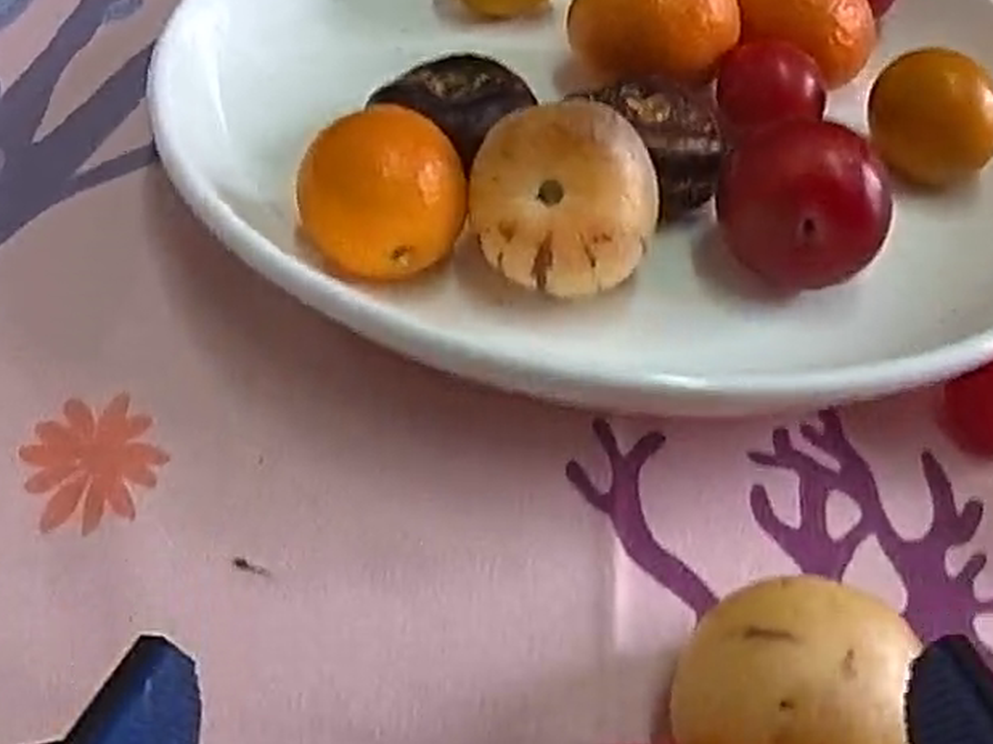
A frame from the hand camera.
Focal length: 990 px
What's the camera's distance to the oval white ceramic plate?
about 280 millimetres
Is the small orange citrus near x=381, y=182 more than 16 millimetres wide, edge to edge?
yes
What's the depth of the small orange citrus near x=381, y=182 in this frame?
about 193 millimetres
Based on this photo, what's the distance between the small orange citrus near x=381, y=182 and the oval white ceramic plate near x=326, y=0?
about 121 millimetres
